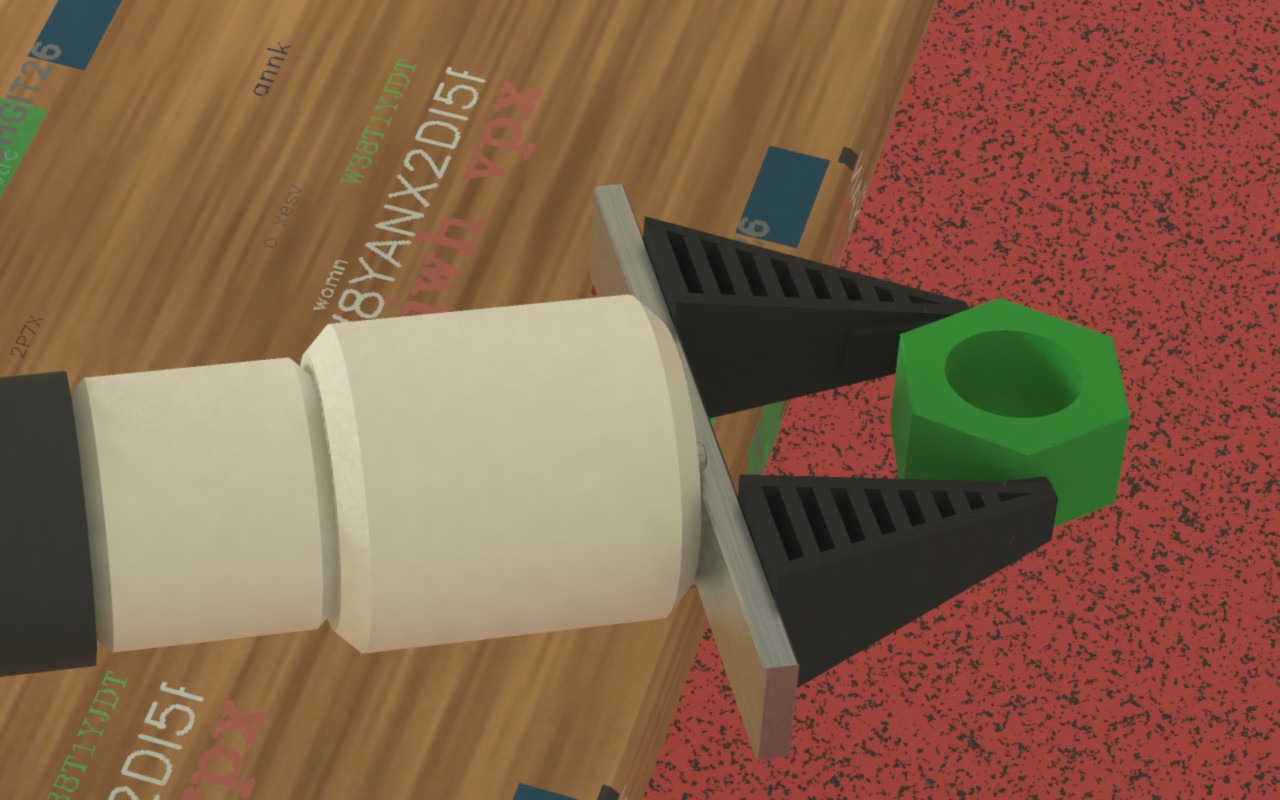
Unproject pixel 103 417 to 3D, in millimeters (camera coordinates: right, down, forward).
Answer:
(-89, 3, 596)

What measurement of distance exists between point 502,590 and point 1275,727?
0.908m

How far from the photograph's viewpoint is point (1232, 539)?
4.966 feet

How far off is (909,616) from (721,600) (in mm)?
35

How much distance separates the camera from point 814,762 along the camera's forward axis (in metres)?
1.456

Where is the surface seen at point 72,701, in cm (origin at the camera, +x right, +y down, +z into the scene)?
(-11.7, 6.2, 74.2)

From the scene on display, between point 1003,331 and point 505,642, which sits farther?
point 505,642

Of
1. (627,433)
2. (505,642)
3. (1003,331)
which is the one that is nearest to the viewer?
(627,433)

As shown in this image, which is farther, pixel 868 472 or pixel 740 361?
pixel 868 472

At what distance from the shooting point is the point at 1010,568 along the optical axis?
4.945ft

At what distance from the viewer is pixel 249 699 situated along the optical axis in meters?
0.742

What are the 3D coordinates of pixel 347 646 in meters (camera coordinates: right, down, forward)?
(-0.061, 0.051, 0.749)

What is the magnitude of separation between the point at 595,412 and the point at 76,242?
0.798 ft

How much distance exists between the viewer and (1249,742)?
4.784 ft

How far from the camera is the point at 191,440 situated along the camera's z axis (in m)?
0.595

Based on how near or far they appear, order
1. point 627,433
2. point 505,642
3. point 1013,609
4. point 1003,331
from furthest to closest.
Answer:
point 1013,609 → point 505,642 → point 1003,331 → point 627,433

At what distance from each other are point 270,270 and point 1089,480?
9.40 inches

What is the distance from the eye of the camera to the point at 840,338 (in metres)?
0.655

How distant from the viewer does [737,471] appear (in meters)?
0.774

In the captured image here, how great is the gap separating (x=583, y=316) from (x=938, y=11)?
1.090 meters

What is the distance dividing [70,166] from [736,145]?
15.2 centimetres

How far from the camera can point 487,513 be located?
23.51 inches
